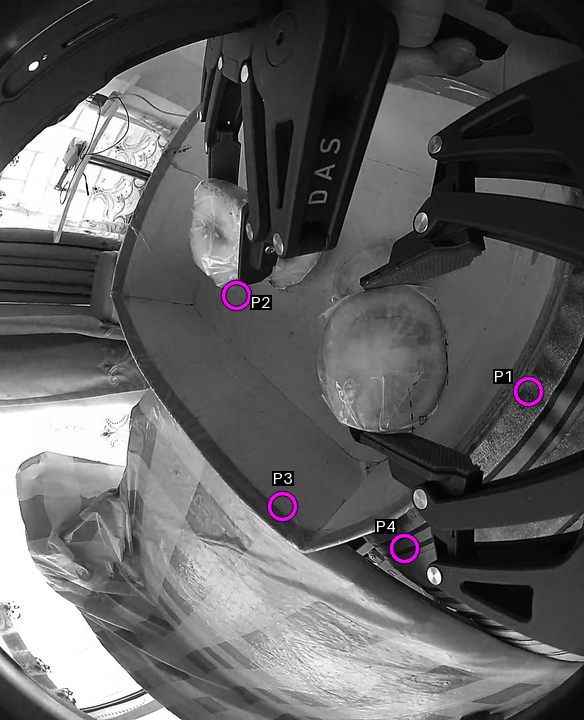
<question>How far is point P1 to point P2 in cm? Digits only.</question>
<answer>27.6</answer>
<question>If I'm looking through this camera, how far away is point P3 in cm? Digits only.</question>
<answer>14.2</answer>
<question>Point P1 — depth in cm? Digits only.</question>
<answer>8.5</answer>
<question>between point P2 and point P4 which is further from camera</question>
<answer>point P2</answer>
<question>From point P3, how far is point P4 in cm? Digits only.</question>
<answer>7.7</answer>
